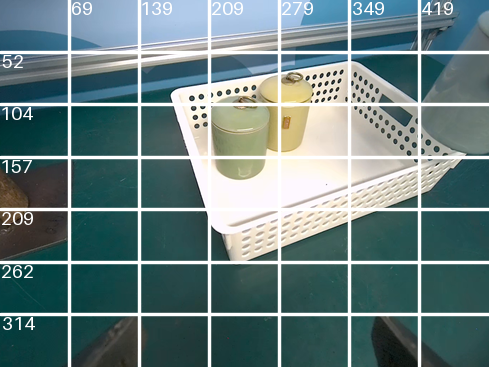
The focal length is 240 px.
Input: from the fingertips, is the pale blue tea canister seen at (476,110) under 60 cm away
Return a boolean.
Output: True
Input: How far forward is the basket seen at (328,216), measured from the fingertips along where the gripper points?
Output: Approximately 16.3 cm.
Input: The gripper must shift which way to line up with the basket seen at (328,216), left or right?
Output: I'd say right.
